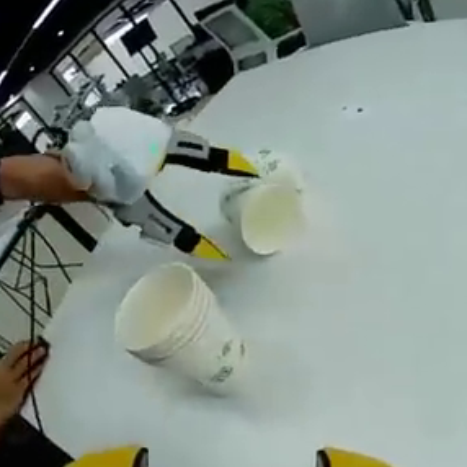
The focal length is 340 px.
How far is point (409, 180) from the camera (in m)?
0.337
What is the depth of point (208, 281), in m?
0.407
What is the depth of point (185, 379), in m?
0.328
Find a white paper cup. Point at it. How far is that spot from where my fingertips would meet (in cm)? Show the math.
Where the fingertips would meet: at (257, 425), depth ≈ 12.8 cm
White paper cup: at (265, 209), depth ≈ 35.8 cm
Ahead = object depth − fingertip depth = 35.8 − 12.8 = 23.0 cm
Right of the fingertips ≈ 2.8 cm
Down from the fingertips ≈ -13.6 cm
Straight-line distance = √(ahead² + right² + down²) = √(23.0² + 2.8² + (-13.6)²) = 26.9 cm
